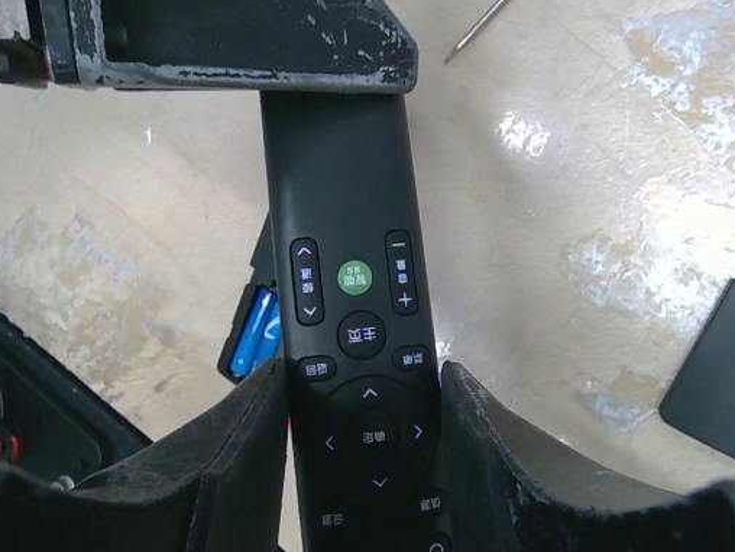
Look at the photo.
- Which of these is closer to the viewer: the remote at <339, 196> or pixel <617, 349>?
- The remote at <339, 196>.
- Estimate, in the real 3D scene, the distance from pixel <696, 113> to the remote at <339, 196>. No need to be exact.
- 14cm.
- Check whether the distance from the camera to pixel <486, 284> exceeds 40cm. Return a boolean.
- False
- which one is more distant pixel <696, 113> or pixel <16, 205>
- Pixel <16, 205>.
